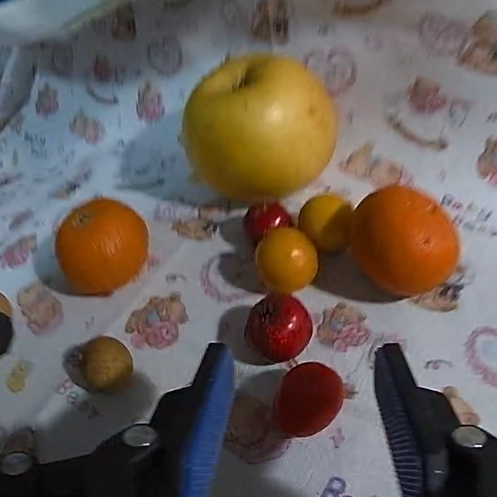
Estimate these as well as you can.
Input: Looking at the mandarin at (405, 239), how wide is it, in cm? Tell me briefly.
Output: Side to side, the width of the mandarin at (405, 239) is about 4.4 centimeters.
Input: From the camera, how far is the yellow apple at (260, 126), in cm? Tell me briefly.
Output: The camera is separated from the yellow apple at (260, 126) by 19.8 centimeters.
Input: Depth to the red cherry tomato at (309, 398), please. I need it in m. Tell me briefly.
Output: From the viewpoint of this photo, the red cherry tomato at (309, 398) is 0.139 meters away.
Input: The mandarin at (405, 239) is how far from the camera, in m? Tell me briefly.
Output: In camera coordinates, the mandarin at (405, 239) has a depth of 0.165 meters.
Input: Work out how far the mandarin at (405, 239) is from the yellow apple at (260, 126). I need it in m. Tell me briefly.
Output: distance from the mandarin at (405, 239) to the yellow apple at (260, 126) is roughly 0.088 meters
